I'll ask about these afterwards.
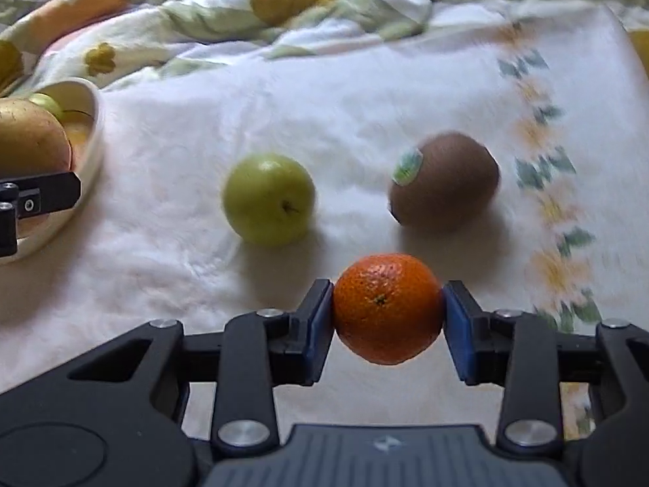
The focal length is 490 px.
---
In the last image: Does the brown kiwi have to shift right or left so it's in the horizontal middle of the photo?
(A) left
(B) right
(A)
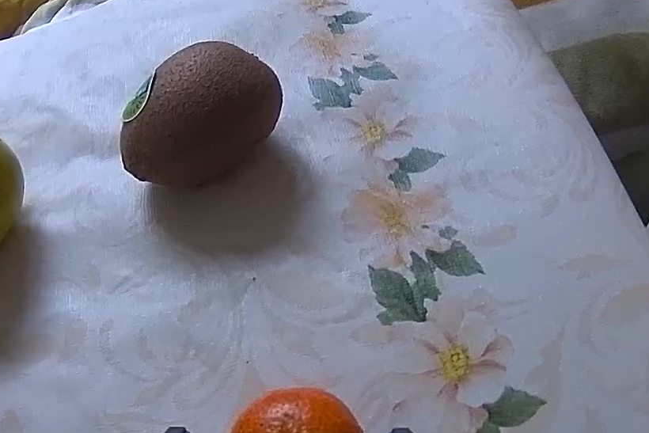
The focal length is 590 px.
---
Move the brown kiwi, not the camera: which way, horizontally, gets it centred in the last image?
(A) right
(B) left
(A)
